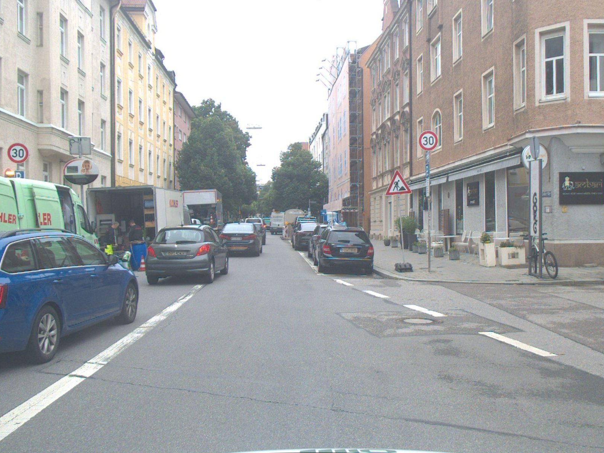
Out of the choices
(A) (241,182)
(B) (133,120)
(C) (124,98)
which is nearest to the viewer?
(C) (124,98)

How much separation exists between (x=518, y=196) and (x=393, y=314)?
1295cm

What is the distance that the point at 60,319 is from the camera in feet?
23.6

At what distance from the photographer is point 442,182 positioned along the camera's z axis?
2869 centimetres

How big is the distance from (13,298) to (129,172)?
42.8 m

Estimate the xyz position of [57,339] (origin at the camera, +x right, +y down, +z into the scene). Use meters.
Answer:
(-2.71, 1.19, 6.83)

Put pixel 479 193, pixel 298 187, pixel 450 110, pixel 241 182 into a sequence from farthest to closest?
pixel 298 187, pixel 241 182, pixel 450 110, pixel 479 193

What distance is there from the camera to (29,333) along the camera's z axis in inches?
254

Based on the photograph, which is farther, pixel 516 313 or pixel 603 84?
pixel 603 84

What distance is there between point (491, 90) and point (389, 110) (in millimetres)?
19647

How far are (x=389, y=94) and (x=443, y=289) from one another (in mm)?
30658

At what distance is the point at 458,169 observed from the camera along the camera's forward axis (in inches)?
1062

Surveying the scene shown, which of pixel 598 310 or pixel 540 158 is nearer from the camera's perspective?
pixel 598 310

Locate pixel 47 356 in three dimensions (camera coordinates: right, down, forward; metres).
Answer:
(-2.80, 1.37, 6.78)

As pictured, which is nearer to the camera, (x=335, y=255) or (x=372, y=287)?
(x=372, y=287)

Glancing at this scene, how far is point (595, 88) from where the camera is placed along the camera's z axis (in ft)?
58.9

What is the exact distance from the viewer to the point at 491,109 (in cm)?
2359

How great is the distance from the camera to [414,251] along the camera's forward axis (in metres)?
28.0

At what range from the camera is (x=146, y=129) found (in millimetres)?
54209

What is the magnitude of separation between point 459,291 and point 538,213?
3.90 meters

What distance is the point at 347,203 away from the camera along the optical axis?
66.1 m

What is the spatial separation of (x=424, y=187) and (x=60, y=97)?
19.3 meters

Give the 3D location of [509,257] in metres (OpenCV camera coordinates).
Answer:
(6.46, 0.93, 18.83)
